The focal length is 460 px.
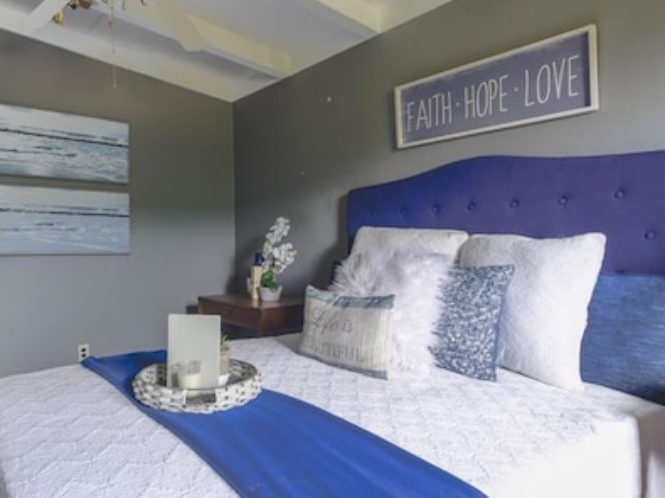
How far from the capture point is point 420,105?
2.52 meters

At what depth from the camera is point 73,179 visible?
2.89 m

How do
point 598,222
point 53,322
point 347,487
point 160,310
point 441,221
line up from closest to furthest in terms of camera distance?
point 347,487
point 598,222
point 441,221
point 53,322
point 160,310

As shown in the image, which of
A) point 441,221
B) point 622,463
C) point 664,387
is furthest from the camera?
point 441,221

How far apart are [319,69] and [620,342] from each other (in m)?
2.31

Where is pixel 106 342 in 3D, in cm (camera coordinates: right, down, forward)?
(-163, 67, 310)

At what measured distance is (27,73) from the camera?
2726mm

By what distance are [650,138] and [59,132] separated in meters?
3.14

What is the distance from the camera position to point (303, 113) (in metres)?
3.21

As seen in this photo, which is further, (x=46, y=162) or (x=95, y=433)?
(x=46, y=162)

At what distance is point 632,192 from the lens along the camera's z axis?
1870 millimetres

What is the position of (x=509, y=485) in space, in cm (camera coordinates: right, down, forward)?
(34, 47, 100)

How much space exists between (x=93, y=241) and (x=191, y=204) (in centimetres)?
83

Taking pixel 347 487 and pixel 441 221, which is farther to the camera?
pixel 441 221

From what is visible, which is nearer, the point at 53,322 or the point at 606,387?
the point at 606,387

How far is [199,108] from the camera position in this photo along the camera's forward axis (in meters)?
3.61

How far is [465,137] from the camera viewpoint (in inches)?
93.5

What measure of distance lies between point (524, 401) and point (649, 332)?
53 cm

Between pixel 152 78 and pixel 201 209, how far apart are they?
1.07 m

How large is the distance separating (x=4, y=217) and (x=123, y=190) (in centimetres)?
80

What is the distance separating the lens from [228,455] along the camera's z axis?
960 millimetres

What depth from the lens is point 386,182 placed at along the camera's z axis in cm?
272

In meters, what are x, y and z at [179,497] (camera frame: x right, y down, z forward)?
(-0.28, 0.46, 0.82)
